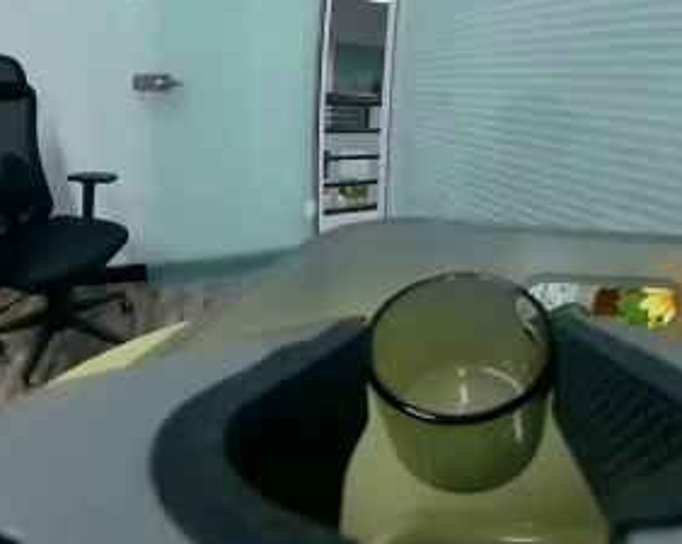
<question>Can you tell how far pixel (325, 83) is from the camera? [metres]</question>
<answer>1.61 m.</answer>
<question>Pixel (218, 51) closer than 3 m to the lens? (Y/N)</question>
<answer>Y.</answer>
<question>How far does pixel (489, 180) lie from the point of view of this shot? [metres]</question>
<answer>0.67 m.</answer>
<question>I'd like the distance from the camera to pixel (182, 240). [metres]</question>
<answer>1.76 m.</answer>
<question>Report the depth value at pixel (194, 141). [metres]</question>
<answer>1.57 m.</answer>
<question>please estimate depth for pixel (666, 100)
[metres]</question>
<answer>0.30 m.</answer>
<question>Is pixel (668, 216) in excess of 0.3 m from the lens? (Y/N)</question>
<answer>Y.</answer>
<question>Calculate the distance from pixel (218, 51) to pixel (194, 141). [metres]</question>
<answer>0.40 m.</answer>
